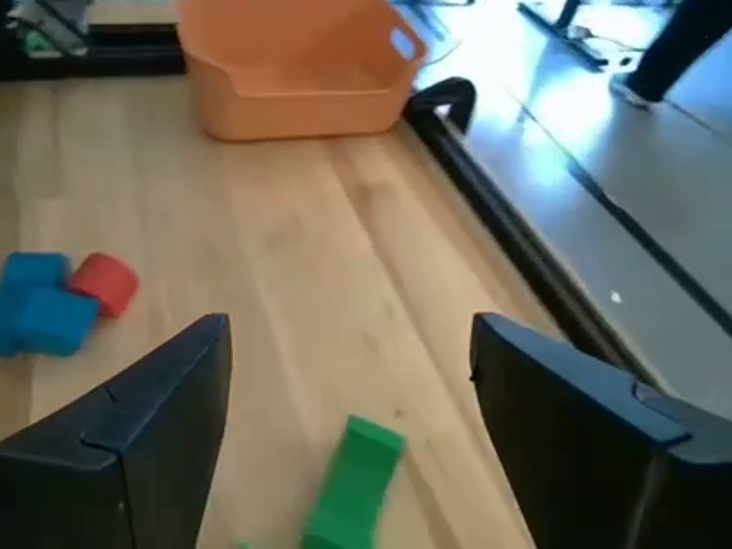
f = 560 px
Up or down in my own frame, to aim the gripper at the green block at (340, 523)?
Down
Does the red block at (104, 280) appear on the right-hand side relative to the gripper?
No
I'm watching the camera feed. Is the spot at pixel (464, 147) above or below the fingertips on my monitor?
Above
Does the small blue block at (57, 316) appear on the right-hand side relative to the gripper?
No
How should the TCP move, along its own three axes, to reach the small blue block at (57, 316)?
Left by 14.4 centimeters / down by 8.8 centimeters / forward by 17.2 centimeters
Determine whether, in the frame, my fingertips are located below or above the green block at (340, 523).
Above
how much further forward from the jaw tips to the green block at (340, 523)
8.5 centimeters
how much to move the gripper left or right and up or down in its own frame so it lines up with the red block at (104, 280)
Left by 12.6 centimeters / down by 7.9 centimeters
